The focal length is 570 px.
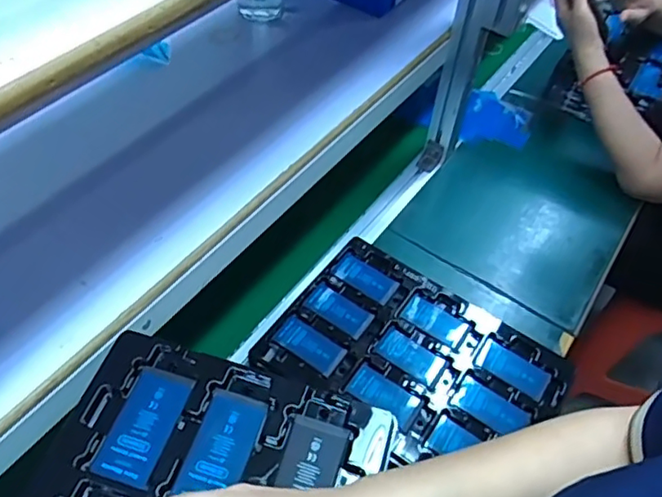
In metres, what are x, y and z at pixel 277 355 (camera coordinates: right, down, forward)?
(-0.063, 0.127, 0.677)

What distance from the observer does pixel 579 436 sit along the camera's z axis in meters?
0.390

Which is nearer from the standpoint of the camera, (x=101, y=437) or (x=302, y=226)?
(x=101, y=437)

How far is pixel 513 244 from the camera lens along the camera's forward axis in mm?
832

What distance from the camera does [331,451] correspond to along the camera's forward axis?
16.53 inches

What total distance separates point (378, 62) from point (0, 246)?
470 millimetres

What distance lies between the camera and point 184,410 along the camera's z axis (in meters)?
0.431

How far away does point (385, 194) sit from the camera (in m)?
0.924

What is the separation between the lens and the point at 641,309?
1141 mm

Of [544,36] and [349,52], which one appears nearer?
[349,52]

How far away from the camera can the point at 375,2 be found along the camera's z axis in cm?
78.0

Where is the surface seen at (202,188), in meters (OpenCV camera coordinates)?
(-0.157, -0.073, 0.702)

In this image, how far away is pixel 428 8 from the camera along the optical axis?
2.649 feet

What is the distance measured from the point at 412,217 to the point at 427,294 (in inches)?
5.27

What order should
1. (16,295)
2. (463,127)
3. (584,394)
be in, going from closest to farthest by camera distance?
(16,295) < (463,127) < (584,394)

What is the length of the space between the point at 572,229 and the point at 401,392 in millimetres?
416

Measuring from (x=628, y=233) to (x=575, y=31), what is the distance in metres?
0.326

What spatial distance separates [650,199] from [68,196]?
827mm

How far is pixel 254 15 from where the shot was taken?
2.482 ft

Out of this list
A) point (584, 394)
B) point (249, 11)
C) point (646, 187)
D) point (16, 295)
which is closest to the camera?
point (16, 295)

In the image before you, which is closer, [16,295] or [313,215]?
[16,295]

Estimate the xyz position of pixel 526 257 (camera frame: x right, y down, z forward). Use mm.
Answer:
(282, 12, 825)

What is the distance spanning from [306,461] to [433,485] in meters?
0.099
